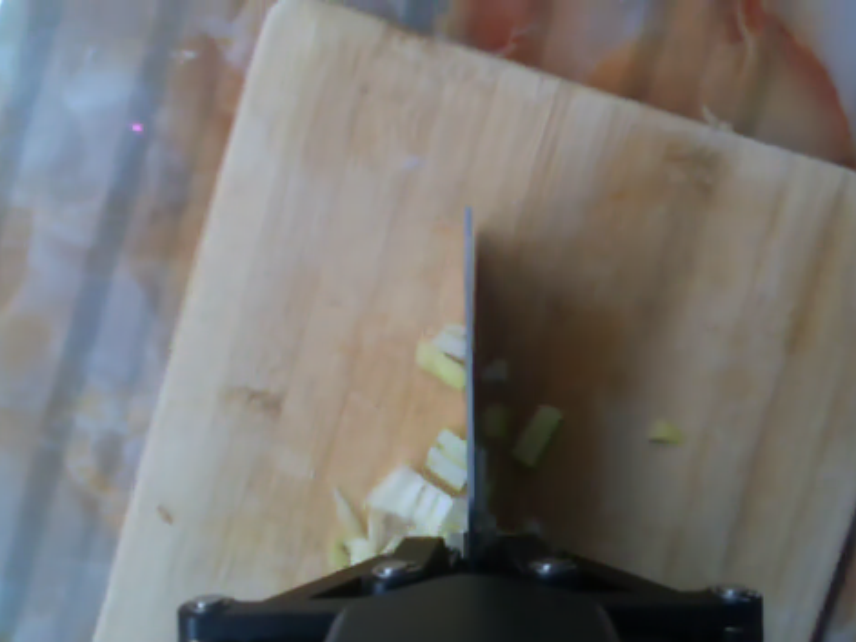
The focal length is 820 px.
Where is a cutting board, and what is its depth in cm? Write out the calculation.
Position in the image: (706, 271)
Endpoints: (181, 319), (849, 516)
Size in pixels = sqrt((849 - 181)^2 + (516 - 319)^2) = 696 px
Physical size ≈ 23.4 cm
Depth = focal length * physical size / size in pixels = 820 * 23.4 / 696 = 27.6 cm
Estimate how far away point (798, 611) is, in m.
0.285
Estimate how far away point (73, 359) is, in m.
0.288
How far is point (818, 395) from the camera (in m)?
0.279
